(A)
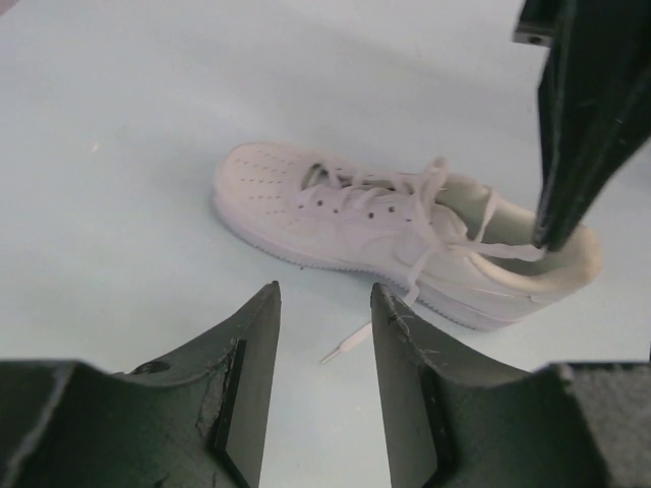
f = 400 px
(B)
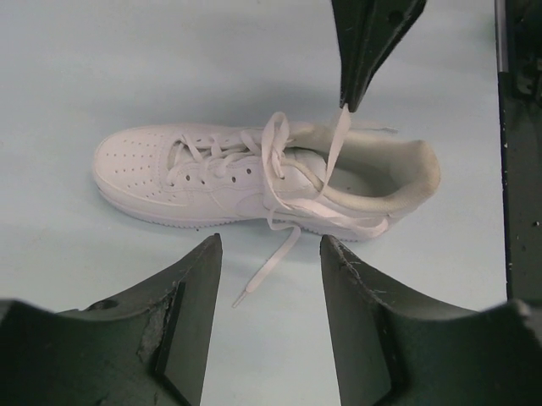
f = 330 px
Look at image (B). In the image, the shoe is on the left.
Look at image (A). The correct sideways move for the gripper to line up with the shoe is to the right.
